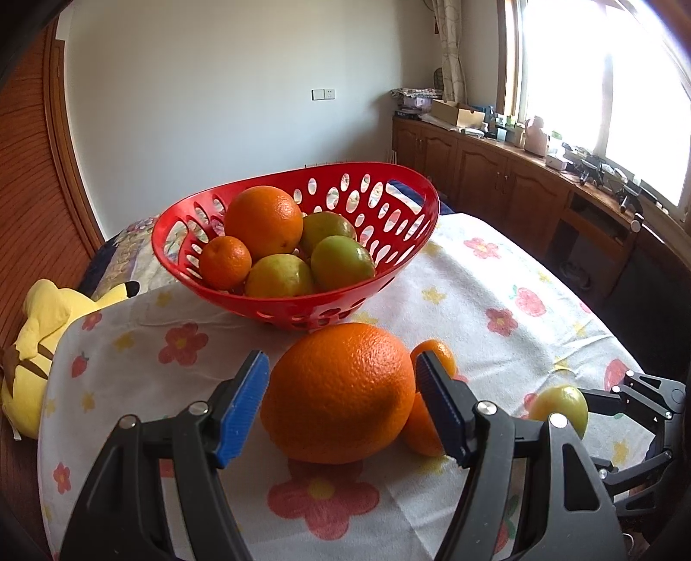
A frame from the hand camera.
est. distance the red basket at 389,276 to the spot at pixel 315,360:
66 mm.
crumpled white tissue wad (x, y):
No crumpled white tissue wad in view.
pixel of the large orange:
341,393
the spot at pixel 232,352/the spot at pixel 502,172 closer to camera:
The spot at pixel 232,352.
